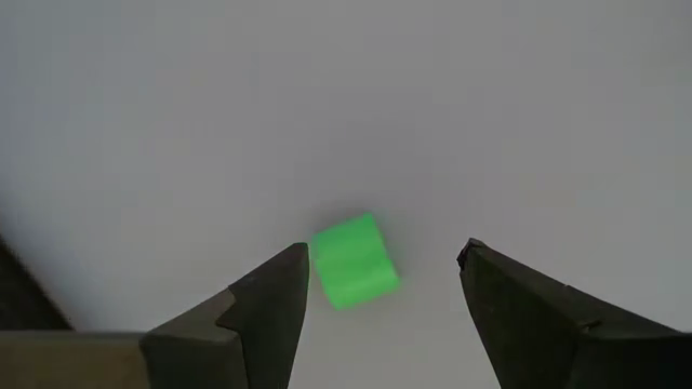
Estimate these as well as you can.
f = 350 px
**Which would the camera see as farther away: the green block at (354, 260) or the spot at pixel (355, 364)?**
The spot at pixel (355, 364) is more distant.

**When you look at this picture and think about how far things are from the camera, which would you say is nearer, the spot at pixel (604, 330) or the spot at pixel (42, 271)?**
It looks like the spot at pixel (604, 330) is nearer.

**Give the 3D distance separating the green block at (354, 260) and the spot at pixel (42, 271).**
6.1 inches or so.

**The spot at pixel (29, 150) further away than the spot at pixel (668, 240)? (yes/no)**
No

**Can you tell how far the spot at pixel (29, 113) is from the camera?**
The camera is 6.0 inches from the spot at pixel (29, 113).

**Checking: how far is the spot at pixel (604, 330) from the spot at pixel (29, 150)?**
Best guess: 8.5 inches.

